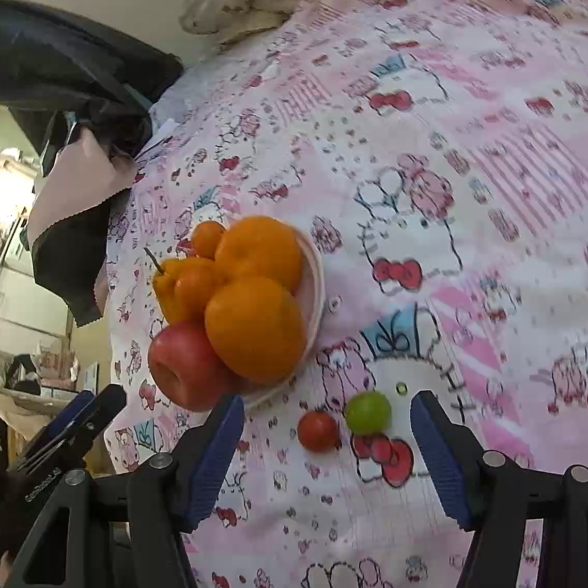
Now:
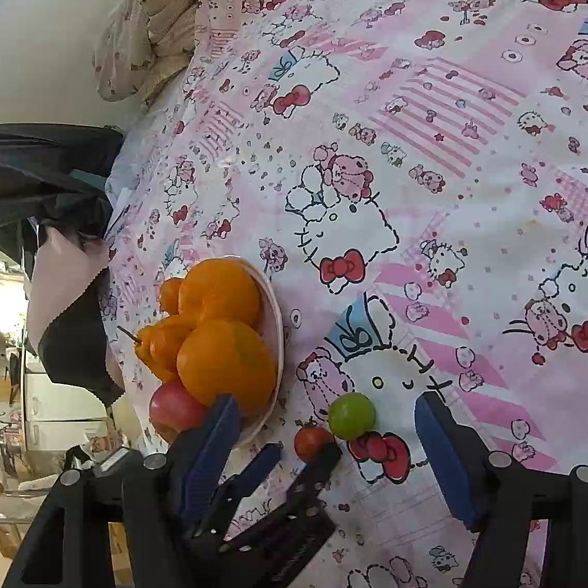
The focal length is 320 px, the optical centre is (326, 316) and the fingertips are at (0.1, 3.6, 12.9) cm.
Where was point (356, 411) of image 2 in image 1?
[375, 410]
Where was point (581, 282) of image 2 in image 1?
out of view
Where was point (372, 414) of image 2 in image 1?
[388, 417]
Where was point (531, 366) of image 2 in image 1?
[545, 412]
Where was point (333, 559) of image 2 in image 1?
[297, 548]
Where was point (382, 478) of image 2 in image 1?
[378, 479]
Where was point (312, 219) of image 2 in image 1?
[379, 217]
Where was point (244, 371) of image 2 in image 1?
[279, 338]
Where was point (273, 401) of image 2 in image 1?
[288, 377]
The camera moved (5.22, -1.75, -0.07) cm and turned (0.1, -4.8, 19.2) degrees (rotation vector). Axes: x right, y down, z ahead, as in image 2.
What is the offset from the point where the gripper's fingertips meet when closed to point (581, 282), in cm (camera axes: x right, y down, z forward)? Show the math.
Match in image 1: out of view, so can't triangulate
Estimated depth ≈ 12.7 cm
Right of the camera ≈ 13.4 cm
Down from the camera ≈ -1.8 cm
Offset = (right, down, depth) - fingertips = (13.4, -1.8, 12.7) - (0.1, 3.6, 12.9) = (13.3, -5.4, -0.2) cm
Would closing now pinch that exact spot? no
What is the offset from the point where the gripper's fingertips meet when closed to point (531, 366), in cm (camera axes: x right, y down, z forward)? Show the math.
Match in image 1: (545, 412)
Lens distortion: too large to triangulate
Estimated depth ≈ 14.9 cm
Right of the camera ≈ 11.4 cm
Down from the camera ≈ 2.8 cm
Offset = (right, down, depth) - fingertips = (11.4, 2.8, 14.9) - (0.1, 3.6, 12.9) = (11.3, -0.8, 2.0) cm
Would closing now pinch that exact spot? no
